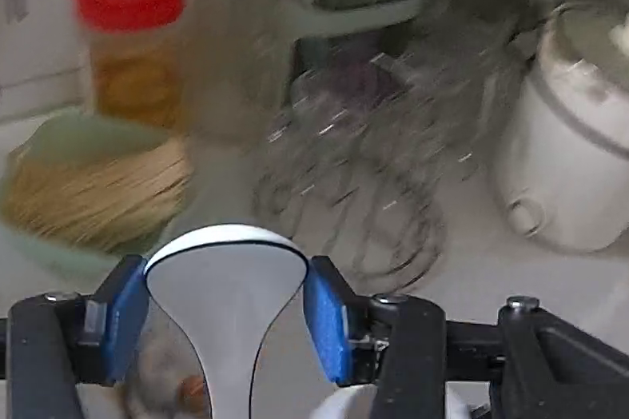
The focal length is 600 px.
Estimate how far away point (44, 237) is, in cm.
41.6
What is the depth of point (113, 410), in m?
0.364
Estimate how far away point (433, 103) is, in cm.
48.3
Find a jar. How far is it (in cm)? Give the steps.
Location: (129, 1)
Edge pixels: (86, 43), (181, 43)
Span in pixels = 181 − 86 = 95 px
Actual span ≈ 7.7 cm
Distance = focal length × actual span ÷ span in pixels = 600 × 7.7 ÷ 95 = 48.6 cm
